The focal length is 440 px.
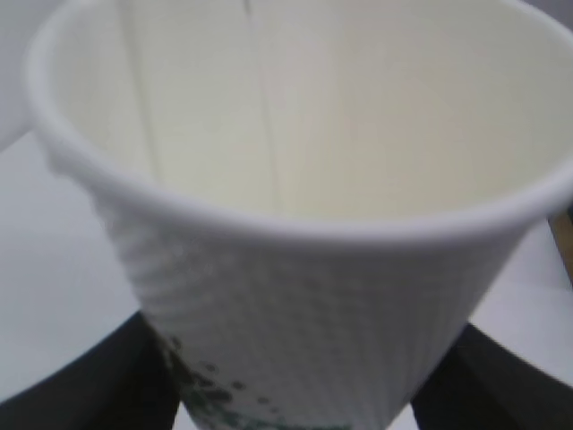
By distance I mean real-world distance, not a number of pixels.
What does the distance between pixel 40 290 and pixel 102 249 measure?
55 millimetres

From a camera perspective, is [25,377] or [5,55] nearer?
[25,377]

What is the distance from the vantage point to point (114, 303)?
330 millimetres

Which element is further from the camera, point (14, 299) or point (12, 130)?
point (12, 130)

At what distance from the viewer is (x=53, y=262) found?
365mm

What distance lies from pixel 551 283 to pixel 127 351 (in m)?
0.348

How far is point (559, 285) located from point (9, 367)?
394mm

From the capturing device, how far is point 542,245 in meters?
0.374

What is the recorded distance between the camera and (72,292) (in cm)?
33.9

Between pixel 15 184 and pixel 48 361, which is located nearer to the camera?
pixel 48 361

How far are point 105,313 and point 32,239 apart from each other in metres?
0.121

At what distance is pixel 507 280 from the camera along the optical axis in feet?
1.131

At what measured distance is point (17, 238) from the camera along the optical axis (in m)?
0.388

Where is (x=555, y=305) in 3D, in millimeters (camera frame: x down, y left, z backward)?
(77, -195, -323)

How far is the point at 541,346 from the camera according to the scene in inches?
11.73

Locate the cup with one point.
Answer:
[304, 296]

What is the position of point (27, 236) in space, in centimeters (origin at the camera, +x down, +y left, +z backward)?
(3.1, 22.8, -39.1)

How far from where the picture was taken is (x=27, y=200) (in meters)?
0.433
